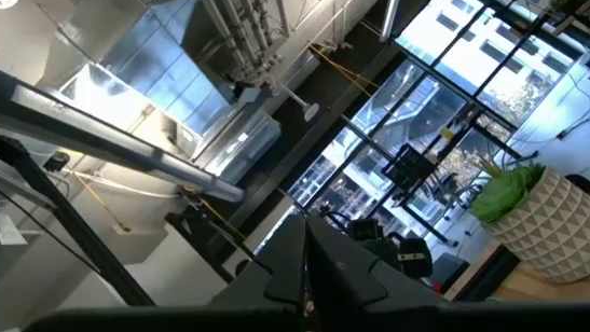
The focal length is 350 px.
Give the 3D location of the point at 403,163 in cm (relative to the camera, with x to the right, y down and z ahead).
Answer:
(140.3, -3.4, 460.6)

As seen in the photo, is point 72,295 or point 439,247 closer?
point 72,295

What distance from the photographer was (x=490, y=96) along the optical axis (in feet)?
14.584

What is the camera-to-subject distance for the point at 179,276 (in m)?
4.203

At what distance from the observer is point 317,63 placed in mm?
4777

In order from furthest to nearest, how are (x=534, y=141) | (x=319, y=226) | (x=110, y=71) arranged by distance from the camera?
(x=534, y=141) → (x=110, y=71) → (x=319, y=226)

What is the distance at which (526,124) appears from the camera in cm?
434.0

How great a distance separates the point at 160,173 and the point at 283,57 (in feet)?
7.354

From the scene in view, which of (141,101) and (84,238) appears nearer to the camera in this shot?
(84,238)

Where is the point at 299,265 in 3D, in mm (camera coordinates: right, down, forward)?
(1, 21, 73)

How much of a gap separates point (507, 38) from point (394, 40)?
133.8 cm

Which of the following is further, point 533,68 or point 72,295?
point 533,68

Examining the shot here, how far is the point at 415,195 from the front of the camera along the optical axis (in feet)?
15.035

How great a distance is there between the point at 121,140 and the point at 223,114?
1.768 meters

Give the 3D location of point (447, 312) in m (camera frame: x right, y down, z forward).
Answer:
(0.016, 0.015, 0.037)

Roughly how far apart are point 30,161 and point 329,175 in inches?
158.09

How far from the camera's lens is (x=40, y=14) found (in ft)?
6.083

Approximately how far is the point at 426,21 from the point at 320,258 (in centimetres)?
519.4

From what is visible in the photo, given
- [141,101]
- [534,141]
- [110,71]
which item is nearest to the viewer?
[110,71]

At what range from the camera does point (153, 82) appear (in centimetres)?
246.8

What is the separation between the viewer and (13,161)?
81.6 cm

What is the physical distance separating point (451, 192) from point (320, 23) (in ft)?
8.706

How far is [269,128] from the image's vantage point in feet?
14.408
